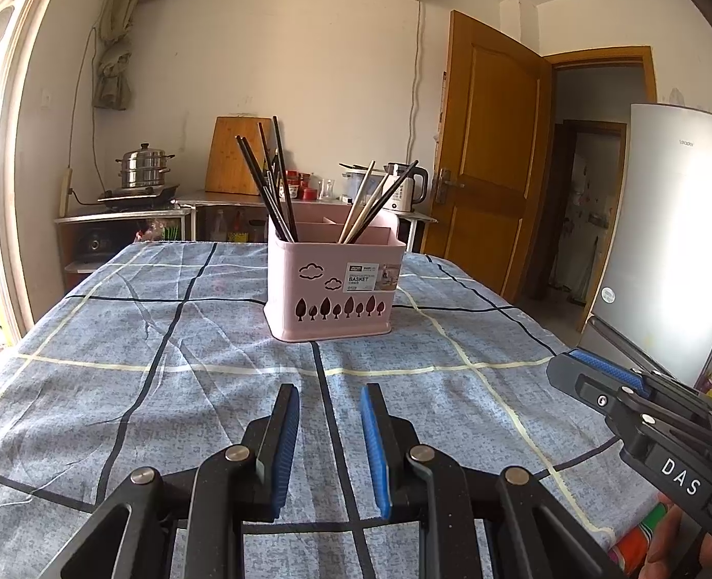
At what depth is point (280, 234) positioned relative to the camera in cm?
30.3

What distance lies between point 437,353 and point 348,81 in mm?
1737

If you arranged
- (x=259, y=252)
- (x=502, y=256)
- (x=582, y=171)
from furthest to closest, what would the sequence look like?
(x=582, y=171) → (x=502, y=256) → (x=259, y=252)

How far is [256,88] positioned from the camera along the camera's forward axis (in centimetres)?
142.9

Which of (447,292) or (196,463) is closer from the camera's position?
(196,463)

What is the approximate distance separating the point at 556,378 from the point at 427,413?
0.14 m

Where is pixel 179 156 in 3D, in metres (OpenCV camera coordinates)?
(-0.956, -0.758, 1.448)

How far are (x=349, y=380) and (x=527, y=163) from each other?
6.140 ft

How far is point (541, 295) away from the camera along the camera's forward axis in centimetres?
310.5

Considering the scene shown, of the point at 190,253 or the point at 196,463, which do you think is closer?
the point at 196,463

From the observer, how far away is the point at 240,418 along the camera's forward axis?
8.55 inches

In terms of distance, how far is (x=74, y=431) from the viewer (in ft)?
0.49

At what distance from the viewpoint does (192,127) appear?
1.41 m

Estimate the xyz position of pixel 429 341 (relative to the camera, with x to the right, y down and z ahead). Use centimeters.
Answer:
(8.9, 6.3, 37.3)

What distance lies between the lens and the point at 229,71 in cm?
134.6

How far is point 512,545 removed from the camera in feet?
0.15

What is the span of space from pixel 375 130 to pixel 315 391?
5.740 feet

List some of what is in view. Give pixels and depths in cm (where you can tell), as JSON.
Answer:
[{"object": "fridge", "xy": [671, 239]}, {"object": "tabletop", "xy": [79, 363], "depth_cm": 21.8}]
